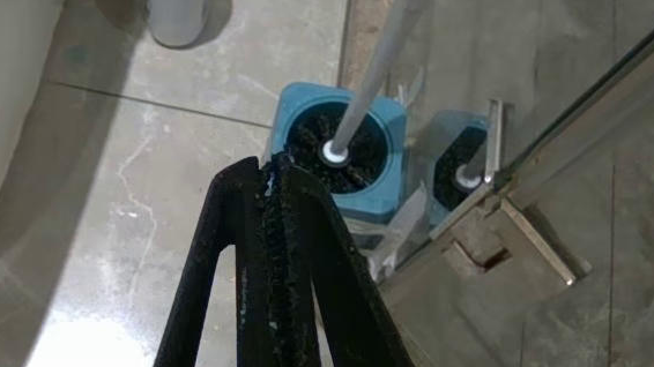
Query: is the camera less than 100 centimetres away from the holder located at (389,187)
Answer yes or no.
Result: Yes
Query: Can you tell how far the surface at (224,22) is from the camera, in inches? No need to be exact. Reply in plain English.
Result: Looking through the camera, the surface at (224,22) is about 32 inches away.
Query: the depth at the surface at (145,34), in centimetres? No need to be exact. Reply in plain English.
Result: The camera is separated from the surface at (145,34) by 78 centimetres.
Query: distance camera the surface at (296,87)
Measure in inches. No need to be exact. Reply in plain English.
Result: The surface at (296,87) appears at a camera distance of 23 inches.
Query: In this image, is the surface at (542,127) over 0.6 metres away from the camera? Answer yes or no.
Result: No
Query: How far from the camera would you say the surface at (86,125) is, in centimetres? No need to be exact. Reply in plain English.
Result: The estimated depth of the surface at (86,125) from the camera is 72 centimetres.
